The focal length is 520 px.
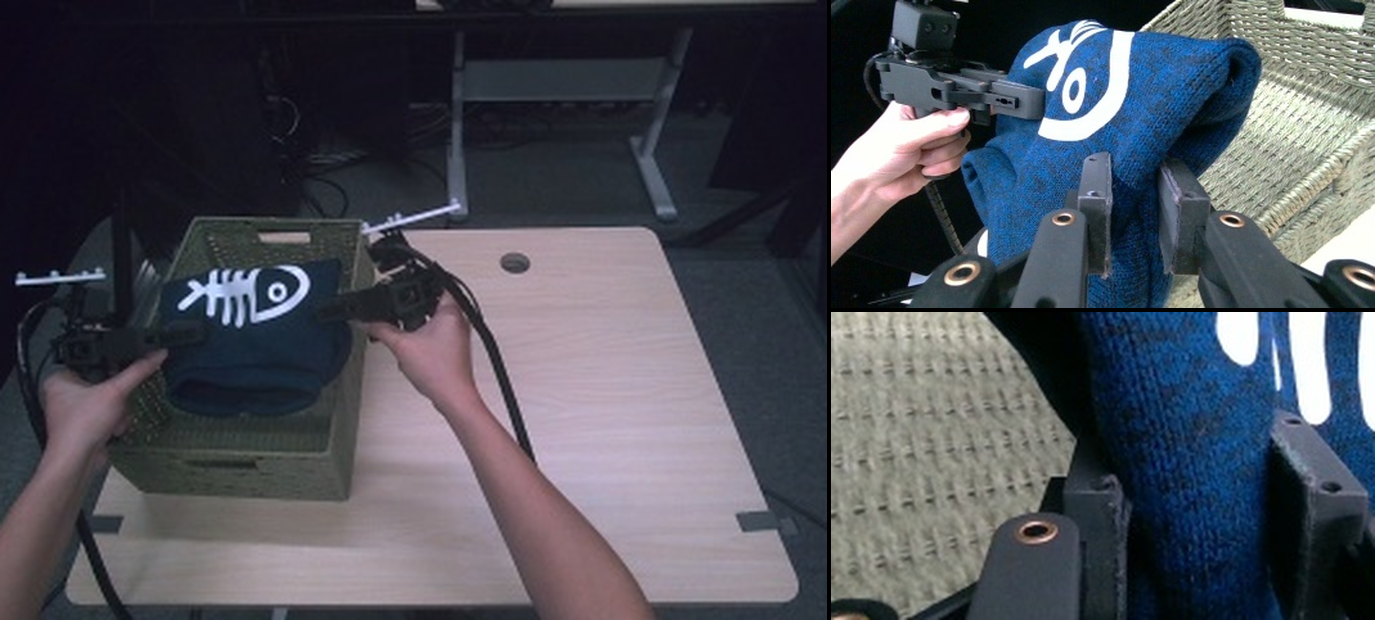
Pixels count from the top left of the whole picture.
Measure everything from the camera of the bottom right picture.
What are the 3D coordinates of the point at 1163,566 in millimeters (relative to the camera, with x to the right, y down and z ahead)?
(9, 15, 80)

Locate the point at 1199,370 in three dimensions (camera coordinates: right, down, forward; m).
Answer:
(0.015, -0.015, 0.078)

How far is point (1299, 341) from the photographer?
0.357 feet

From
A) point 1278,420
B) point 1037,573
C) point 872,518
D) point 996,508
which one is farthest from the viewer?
point 996,508

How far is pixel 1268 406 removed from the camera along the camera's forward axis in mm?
89

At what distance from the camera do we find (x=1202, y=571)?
0.079 metres

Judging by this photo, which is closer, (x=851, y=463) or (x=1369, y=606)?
(x=1369, y=606)

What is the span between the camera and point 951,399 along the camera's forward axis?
29.1 cm

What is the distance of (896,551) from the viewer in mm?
246

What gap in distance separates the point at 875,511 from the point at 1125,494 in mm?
203

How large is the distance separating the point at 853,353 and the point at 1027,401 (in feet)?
0.313

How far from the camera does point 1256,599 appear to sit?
0.271 ft

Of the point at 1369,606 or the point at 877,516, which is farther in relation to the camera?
the point at 877,516

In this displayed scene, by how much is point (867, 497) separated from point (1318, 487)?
0.749 feet

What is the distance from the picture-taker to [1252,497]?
8.2 centimetres

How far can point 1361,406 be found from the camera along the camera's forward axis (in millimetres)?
120

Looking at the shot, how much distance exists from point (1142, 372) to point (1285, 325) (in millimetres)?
49

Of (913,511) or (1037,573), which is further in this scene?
(913,511)

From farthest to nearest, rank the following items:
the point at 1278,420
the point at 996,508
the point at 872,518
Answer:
the point at 996,508
the point at 872,518
the point at 1278,420

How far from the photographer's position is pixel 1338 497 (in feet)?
0.225

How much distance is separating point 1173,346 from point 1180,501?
0.077 feet

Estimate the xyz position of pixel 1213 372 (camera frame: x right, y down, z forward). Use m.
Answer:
(0.018, -0.015, 0.079)
